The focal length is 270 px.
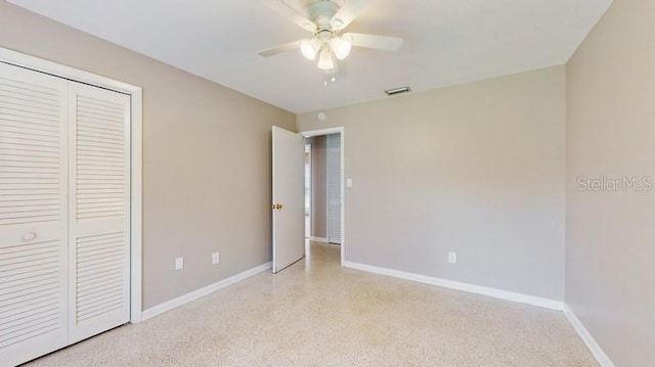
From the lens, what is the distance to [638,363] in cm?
135

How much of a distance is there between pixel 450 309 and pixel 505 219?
1.04 meters

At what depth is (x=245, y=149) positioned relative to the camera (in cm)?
324

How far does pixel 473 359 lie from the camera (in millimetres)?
1754

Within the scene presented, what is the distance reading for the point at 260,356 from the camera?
1794 mm

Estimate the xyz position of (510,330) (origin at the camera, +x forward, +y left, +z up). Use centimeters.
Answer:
(208, -143, -116)

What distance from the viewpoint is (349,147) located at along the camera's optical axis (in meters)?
3.63

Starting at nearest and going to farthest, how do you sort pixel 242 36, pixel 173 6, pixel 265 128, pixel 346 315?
1. pixel 173 6
2. pixel 242 36
3. pixel 346 315
4. pixel 265 128

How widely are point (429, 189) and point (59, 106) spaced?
332cm

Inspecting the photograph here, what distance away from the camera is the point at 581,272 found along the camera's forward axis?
203 centimetres

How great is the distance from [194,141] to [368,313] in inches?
92.5

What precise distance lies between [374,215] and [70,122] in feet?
9.91

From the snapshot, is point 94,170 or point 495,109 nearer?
point 94,170

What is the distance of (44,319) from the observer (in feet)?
5.87

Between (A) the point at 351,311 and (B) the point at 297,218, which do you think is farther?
(B) the point at 297,218

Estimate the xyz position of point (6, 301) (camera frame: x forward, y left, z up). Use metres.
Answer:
(1.64, 1.99, -0.73)

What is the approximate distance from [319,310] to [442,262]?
150 centimetres

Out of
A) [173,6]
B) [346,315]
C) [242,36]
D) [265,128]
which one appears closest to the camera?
[173,6]

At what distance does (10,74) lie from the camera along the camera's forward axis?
164 centimetres

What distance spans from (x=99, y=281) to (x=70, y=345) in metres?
0.43

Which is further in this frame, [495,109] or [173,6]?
[495,109]

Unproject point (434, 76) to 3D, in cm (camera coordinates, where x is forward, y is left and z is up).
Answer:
(267, -108, 108)

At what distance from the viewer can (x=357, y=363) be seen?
1714mm
